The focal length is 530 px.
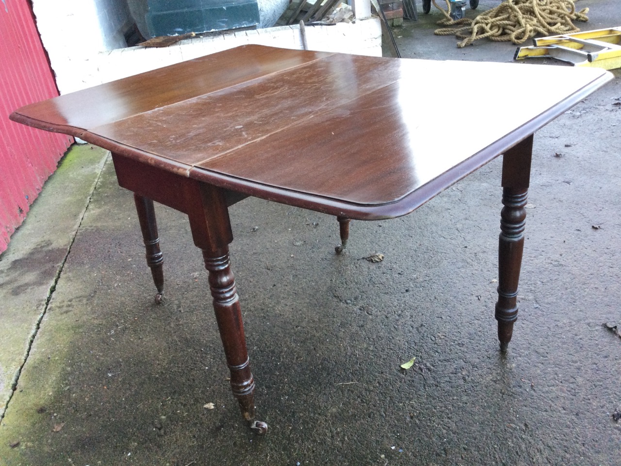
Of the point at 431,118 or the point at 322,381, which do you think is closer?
the point at 431,118

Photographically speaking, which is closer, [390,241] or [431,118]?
[431,118]

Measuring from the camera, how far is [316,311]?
7.32 feet

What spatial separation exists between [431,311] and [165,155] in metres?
1.33

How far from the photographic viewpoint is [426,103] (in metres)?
1.40

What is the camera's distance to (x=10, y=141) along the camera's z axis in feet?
10.3

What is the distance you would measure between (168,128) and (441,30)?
6013 mm

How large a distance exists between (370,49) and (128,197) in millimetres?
2478

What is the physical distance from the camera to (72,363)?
2041 mm

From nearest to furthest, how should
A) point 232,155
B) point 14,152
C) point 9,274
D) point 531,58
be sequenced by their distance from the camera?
point 232,155 < point 9,274 < point 14,152 < point 531,58

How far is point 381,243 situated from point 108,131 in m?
1.55

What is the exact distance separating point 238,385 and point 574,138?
122 inches

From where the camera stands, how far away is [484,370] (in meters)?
1.84

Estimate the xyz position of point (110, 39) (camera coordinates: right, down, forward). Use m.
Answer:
(-1.83, -1.77, 4.85)

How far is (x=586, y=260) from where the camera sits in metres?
2.37

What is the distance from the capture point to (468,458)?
1.53 m

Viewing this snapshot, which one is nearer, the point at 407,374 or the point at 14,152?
the point at 407,374

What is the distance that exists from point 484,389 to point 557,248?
3.35 ft

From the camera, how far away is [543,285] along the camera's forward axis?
7.33 ft

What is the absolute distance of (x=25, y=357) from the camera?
82.4 inches

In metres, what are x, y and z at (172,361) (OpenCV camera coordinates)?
(-0.52, 0.49, 2.01)

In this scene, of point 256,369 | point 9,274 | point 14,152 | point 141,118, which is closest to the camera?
point 141,118

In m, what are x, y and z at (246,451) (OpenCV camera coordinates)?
(-0.19, 0.67, 1.62)
